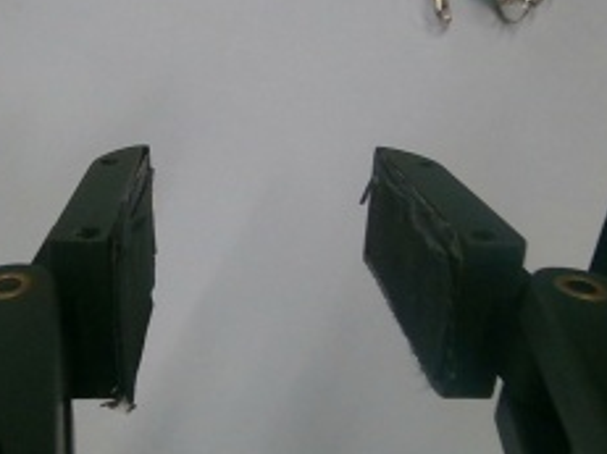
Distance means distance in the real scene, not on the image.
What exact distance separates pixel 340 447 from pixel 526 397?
0.132 metres

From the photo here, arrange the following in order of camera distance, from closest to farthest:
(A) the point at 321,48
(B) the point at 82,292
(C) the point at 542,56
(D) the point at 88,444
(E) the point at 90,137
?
(B) the point at 82,292 → (D) the point at 88,444 → (E) the point at 90,137 → (A) the point at 321,48 → (C) the point at 542,56

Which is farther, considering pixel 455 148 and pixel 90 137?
pixel 455 148

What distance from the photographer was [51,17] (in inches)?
7.78

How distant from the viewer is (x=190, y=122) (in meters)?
0.206

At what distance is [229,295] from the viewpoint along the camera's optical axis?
0.646 ft

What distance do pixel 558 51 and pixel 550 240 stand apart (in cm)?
8.9

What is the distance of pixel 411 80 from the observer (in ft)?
0.788

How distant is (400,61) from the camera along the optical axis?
241mm

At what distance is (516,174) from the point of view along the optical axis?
24.5 cm

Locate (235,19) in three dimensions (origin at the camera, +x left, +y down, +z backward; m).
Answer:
(0.027, -0.082, -0.221)

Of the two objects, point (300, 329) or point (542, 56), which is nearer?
point (300, 329)

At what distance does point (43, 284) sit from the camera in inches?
2.81

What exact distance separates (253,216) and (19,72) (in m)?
0.099

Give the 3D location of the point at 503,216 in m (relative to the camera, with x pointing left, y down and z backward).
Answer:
(-0.078, -0.005, -0.239)

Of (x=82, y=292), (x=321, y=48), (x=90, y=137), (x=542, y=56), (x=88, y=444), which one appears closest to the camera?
(x=82, y=292)

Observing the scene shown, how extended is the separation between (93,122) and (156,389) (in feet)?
0.312

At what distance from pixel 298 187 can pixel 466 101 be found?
0.281 feet

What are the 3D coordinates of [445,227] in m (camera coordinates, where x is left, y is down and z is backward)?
(-0.020, 0.000, -0.087)

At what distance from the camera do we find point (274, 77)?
22.1 cm

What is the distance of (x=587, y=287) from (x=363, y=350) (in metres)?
0.134

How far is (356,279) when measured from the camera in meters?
0.213

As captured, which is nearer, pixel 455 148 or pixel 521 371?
pixel 521 371
